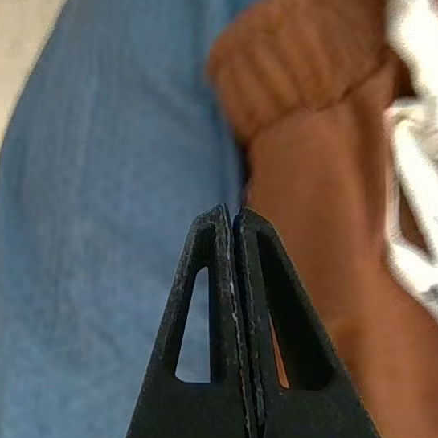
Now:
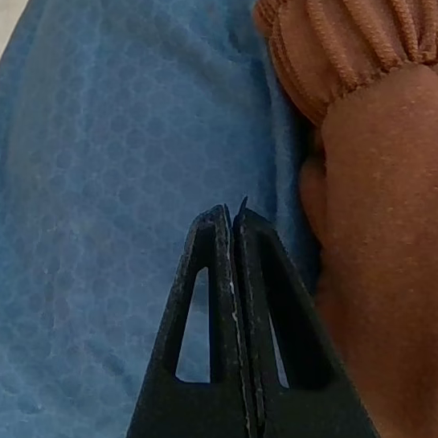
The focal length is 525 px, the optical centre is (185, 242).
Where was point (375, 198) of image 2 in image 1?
[296, 202]
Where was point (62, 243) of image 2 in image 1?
[66, 244]
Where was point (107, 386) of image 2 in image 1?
[101, 355]
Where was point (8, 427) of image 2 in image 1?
[23, 389]
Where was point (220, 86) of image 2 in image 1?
[188, 122]
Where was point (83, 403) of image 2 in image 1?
[82, 369]
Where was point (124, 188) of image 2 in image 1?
[114, 201]
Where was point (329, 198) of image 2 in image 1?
[267, 204]
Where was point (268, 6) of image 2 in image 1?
[219, 63]
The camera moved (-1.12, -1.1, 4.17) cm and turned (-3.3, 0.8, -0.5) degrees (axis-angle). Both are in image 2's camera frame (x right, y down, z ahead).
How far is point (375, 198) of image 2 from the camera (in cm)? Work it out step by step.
Same point in image 1: (296, 202)
Lens distortion: small
Without the rotation = (296, 202) rotated by (3.3, -0.8, 0.5) degrees = (289, 173)
Parallax in x = 289 - 375 = -86 px
Pixels from centre = 289 - 185 = 104 px
Depth = (focal length · move right - pixels from centre · move ahead) / parallax = (525 · (-1.12) - 104 · 4.17) / (-86) = (-588 - 433.68) / (-86) = -1021.68 / (-86) = 11.9 cm
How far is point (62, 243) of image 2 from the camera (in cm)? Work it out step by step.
Same point in image 1: (66, 244)
Lens distortion: small
Without the rotation = (66, 244) rotated by (3.3, -0.8, 0.5) degrees = (58, 213)
Parallax in y = 213 - 243 = -30 px
Pixels from centre = 213 - 242 = -29 px
Depth = (focal length · move down - pixels from centre · move ahead) / parallax = (525 · (-1.1) - (-29) · 4.17) / (-30) = (-577.5 - (-120.93)) / (-30) = -456.57 / (-30) = 15.2 cm
